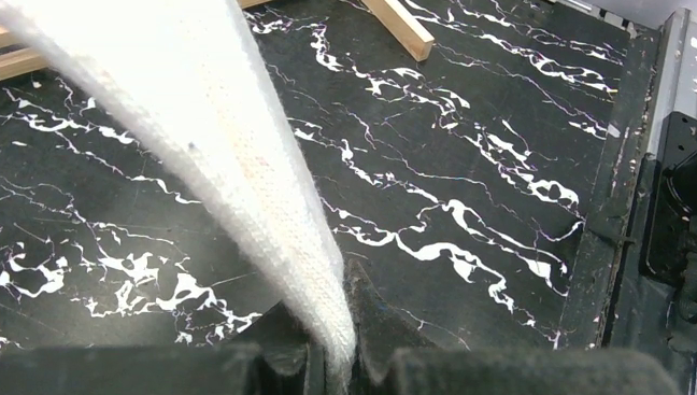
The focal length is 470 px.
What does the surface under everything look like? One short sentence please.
It's a black marble-look surface with white veins.
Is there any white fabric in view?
Yes, white knit fabric.
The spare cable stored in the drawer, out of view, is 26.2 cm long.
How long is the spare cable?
26.2 cm
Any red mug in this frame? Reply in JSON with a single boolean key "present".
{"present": false}
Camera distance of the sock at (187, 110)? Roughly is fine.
About 7 cm
